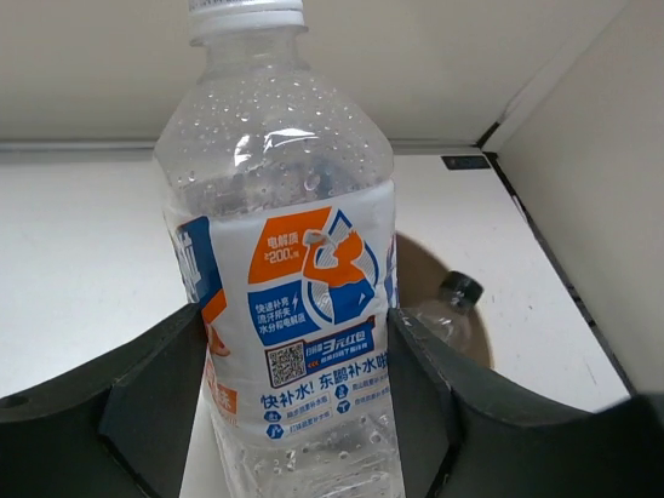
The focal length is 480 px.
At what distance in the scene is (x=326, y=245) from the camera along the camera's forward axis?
124 millimetres

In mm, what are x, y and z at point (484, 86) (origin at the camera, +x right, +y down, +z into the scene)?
(256, -274, 819)

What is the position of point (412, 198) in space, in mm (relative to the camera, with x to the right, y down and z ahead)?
(133, -84, 796)

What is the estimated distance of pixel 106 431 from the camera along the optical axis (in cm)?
7.5

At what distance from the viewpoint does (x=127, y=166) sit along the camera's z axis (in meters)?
0.62

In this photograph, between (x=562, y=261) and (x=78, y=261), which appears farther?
(x=562, y=261)

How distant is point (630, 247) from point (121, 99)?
0.81m

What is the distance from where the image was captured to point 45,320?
19.16 inches

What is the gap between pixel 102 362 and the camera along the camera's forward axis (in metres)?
0.09

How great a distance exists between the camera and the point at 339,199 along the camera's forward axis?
12.3cm

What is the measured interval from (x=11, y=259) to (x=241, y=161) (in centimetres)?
51.0

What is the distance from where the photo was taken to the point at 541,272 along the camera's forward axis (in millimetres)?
816

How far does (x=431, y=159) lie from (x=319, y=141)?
78.3cm

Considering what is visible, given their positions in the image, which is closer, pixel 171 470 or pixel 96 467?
pixel 96 467

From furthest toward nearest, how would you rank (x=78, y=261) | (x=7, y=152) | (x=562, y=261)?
(x=562, y=261) > (x=7, y=152) > (x=78, y=261)

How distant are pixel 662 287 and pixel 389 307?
80.7cm

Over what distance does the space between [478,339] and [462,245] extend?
433 mm

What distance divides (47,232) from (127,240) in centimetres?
8.8

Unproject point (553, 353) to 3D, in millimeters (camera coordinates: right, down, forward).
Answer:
(335, 158, 726)

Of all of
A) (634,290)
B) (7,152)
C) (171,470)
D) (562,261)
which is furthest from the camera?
(562,261)

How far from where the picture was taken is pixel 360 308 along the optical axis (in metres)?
0.13

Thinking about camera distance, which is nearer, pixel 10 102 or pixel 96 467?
pixel 96 467

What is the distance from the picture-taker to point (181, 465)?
11.5cm
